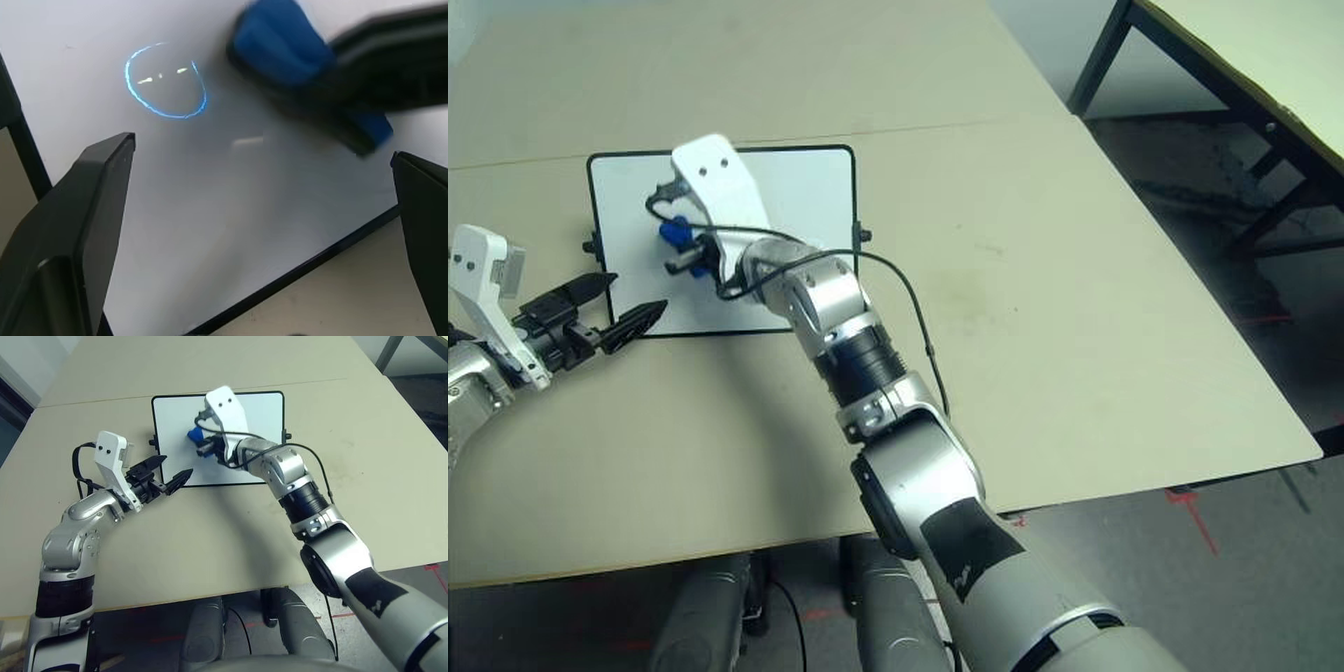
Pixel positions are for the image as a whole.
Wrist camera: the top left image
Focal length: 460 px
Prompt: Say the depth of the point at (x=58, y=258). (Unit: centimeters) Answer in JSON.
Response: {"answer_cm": 7.9}

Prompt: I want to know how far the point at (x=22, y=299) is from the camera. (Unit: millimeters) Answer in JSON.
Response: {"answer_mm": 73}

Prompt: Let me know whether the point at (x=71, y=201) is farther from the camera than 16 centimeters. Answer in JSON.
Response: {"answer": false}

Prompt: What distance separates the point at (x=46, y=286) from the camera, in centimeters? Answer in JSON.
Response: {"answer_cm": 8.0}

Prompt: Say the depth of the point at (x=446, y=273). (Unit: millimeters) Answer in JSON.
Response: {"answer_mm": 95}

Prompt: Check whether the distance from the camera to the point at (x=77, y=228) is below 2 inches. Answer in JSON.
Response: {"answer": false}

